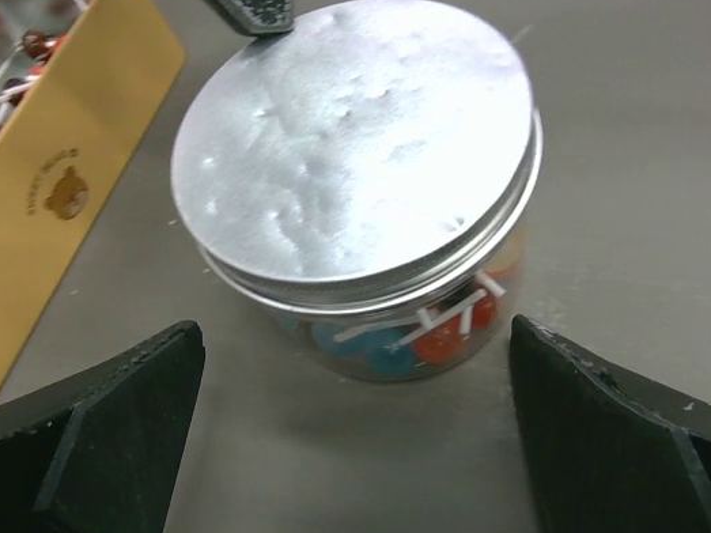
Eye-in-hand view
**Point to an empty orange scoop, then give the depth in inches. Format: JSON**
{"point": null, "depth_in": null}

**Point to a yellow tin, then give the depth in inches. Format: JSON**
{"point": [33, 210], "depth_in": 7.5}

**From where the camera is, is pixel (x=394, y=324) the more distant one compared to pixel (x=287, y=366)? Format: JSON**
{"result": false}

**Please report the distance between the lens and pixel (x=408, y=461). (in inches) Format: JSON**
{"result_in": 5.8}

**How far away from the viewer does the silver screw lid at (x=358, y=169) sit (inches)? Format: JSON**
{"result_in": 4.2}

